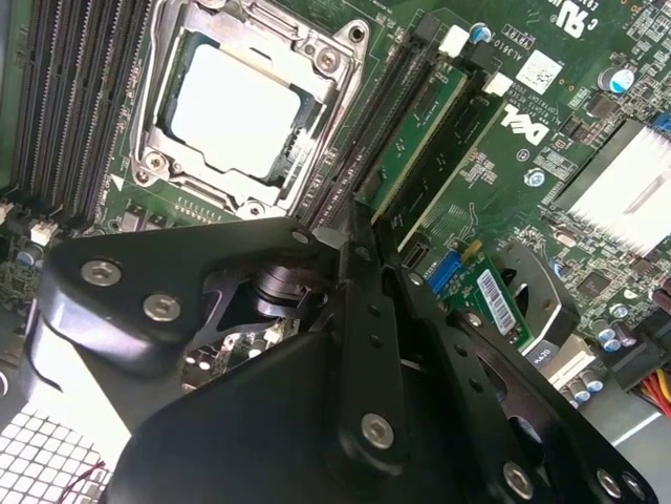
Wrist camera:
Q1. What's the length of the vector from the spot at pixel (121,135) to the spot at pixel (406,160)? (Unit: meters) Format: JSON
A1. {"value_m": 0.121}

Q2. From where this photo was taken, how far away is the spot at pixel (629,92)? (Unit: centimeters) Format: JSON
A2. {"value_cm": 15.7}

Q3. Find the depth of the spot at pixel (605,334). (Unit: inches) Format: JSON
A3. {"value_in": 8.1}

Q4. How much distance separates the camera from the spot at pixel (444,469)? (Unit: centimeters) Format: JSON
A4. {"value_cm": 7.1}

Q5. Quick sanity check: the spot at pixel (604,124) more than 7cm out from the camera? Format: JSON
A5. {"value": true}

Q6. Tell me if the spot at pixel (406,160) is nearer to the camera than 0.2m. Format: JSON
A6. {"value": true}

